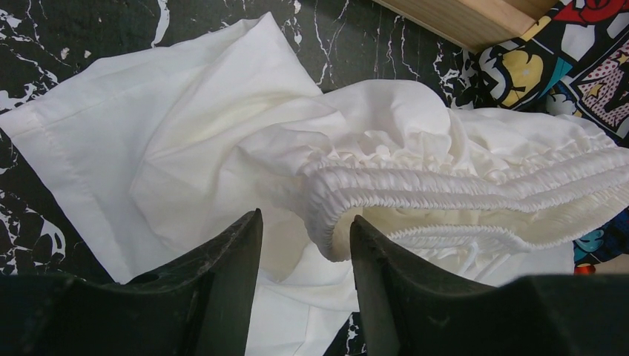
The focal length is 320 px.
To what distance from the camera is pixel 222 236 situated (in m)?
0.110

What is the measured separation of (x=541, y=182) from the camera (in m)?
0.202

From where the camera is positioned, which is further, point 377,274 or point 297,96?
point 297,96

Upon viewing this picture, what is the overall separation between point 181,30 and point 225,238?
0.169 metres

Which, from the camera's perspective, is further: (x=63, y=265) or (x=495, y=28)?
(x=495, y=28)

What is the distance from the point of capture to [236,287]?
9.9 centimetres

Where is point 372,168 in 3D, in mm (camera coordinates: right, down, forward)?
(31, -6, 155)

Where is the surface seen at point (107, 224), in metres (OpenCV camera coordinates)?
(-0.136, 0.029, 0.214)

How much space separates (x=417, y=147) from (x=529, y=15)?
0.170 m

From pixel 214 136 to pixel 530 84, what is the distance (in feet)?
0.842

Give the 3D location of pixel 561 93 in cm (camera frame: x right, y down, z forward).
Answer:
(21.2, -7.4, 26.6)

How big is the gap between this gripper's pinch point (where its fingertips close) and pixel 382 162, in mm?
50

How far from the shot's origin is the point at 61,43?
193 mm

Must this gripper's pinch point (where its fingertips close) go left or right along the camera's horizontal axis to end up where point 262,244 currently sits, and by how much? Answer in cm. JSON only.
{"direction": "left", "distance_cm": 2.4}

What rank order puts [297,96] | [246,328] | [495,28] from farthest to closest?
1. [495,28]
2. [297,96]
3. [246,328]

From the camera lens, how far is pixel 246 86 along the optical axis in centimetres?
20.2

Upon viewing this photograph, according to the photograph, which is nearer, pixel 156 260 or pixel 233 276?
pixel 233 276

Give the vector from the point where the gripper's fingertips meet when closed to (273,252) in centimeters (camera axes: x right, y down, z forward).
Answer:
(-1.8, 2.3, 3.6)

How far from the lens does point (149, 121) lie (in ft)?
0.663

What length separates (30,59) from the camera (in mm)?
189

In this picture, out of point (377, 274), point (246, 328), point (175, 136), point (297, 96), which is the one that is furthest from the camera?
point (297, 96)

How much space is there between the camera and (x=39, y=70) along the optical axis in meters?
0.192

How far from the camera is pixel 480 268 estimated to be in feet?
0.737

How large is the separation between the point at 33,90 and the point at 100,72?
0.145 ft

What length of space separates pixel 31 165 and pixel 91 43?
0.084 metres

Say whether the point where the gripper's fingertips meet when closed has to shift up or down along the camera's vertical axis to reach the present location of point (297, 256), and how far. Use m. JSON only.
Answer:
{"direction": "down", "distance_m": 0.026}

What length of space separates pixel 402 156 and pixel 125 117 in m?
0.169
